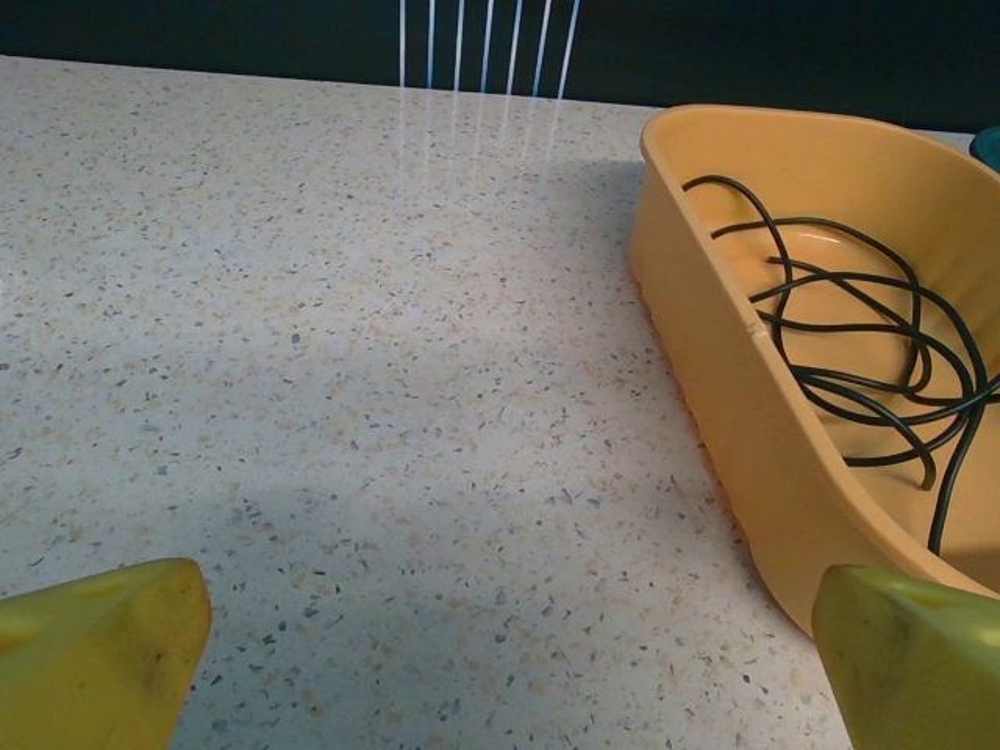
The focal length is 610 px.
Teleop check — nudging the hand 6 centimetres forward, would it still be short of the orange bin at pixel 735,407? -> yes
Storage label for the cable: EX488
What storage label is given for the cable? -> The storage label for the cable is EX488.
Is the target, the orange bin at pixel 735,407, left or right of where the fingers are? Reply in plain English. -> Easy: right.
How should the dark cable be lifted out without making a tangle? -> Grip one loose part of the cable and lift it slowly so the loops can come free.
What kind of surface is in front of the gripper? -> A pale, speckled countertop
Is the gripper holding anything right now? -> No, the yellow fingers are apart with nothing held between them.
